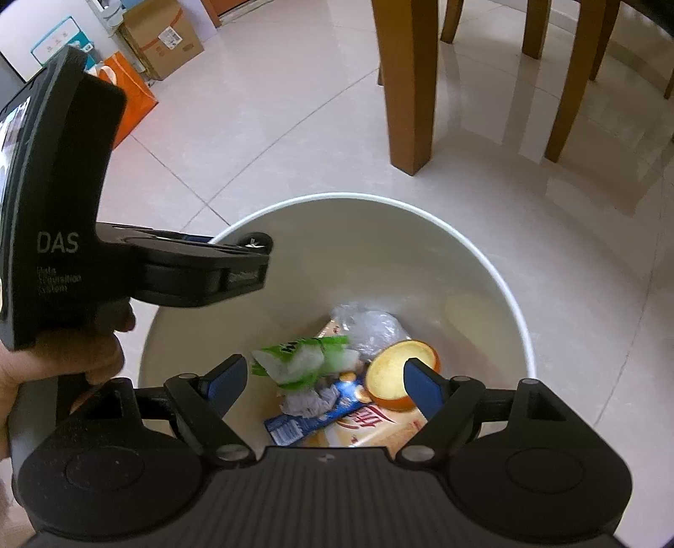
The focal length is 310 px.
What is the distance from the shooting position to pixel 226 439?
61mm

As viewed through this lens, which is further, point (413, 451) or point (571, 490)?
point (413, 451)

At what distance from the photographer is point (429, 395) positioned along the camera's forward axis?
0.10 meters

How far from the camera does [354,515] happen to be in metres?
0.04

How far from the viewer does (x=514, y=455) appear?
0.05 meters

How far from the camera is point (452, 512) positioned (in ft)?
0.13

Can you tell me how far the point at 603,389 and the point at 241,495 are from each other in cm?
45.5

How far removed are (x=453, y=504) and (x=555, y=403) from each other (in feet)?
0.17

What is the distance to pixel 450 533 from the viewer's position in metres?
0.04

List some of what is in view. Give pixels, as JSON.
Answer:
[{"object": "bin", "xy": [501, 287]}]

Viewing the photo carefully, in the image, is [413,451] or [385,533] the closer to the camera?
[385,533]

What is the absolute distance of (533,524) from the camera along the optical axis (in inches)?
1.27

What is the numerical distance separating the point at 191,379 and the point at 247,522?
0.06 meters

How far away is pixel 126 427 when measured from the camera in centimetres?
5.6

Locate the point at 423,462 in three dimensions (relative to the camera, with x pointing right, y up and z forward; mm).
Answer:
(16, -34, 54)

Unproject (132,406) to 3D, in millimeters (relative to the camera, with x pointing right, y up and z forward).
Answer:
(-56, -31, 66)

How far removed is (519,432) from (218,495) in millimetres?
64
